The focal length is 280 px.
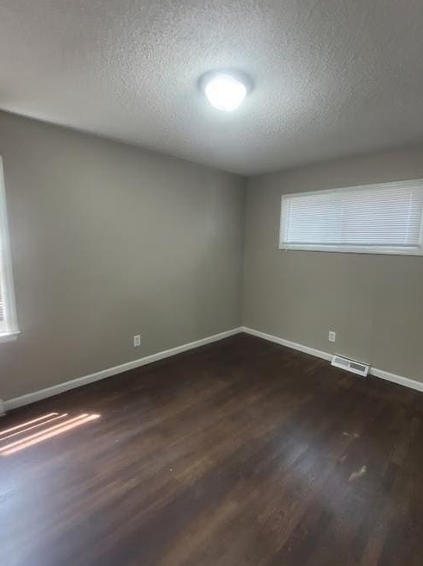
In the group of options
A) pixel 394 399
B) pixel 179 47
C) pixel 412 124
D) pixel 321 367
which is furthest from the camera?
pixel 321 367

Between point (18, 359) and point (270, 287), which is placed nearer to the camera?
point (18, 359)

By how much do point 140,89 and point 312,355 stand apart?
11.0ft

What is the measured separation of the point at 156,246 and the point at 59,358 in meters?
1.51

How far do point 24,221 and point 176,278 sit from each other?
65.8 inches

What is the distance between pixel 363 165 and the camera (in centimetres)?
302

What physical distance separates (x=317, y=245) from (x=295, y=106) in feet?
6.14

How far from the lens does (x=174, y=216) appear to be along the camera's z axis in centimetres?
339

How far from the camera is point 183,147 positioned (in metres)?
2.97

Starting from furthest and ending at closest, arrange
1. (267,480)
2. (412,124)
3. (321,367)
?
(321,367) → (412,124) → (267,480)

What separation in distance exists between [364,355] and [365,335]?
235mm

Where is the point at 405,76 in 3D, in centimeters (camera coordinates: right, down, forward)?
(111, -117, 156)

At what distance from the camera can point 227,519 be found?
148 centimetres

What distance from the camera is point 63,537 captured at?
1.38 meters

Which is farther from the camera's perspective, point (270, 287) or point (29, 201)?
point (270, 287)

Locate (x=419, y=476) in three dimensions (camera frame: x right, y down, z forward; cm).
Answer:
(135, 126, 176)

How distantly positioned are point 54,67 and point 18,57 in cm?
17

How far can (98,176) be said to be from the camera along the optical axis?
2726 mm

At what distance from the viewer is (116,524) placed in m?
1.45

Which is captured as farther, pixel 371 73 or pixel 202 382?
pixel 202 382

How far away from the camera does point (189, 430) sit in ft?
7.19

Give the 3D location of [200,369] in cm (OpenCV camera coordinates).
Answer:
(-12, 100, 321)

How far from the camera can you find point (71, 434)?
213 cm
